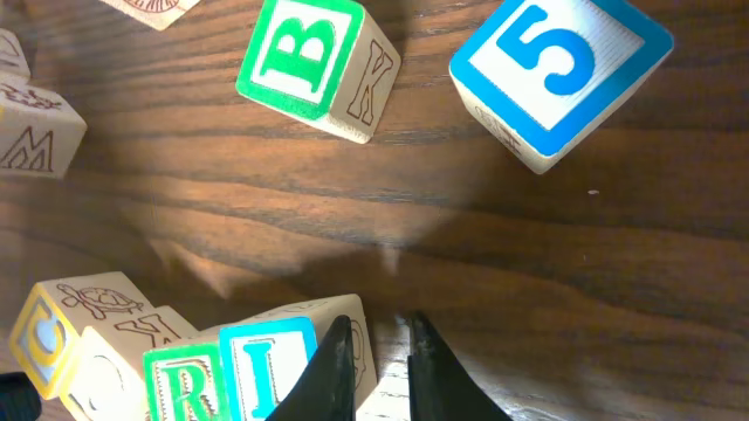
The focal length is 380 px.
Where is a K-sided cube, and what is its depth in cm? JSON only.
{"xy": [321, 64], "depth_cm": 9.2}
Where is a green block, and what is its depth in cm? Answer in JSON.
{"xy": [185, 386], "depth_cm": 10.1}
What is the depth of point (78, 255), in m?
0.17
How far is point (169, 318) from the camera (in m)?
0.14
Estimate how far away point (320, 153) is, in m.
0.13
